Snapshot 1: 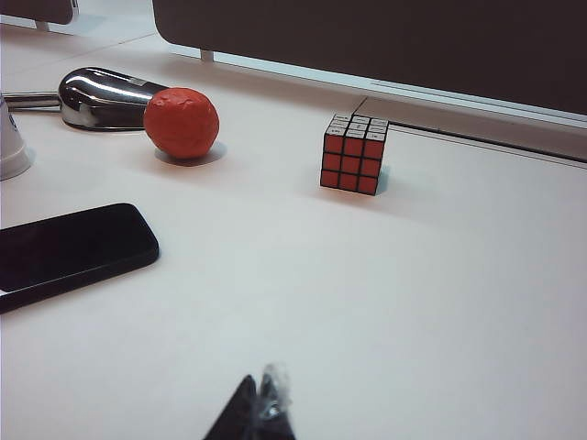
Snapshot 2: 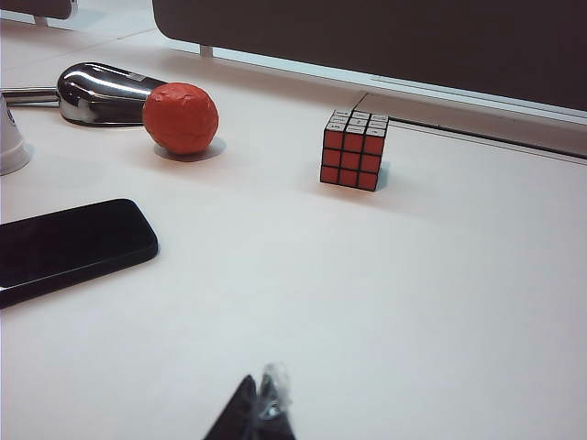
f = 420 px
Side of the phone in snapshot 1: left.
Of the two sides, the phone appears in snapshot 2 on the left.
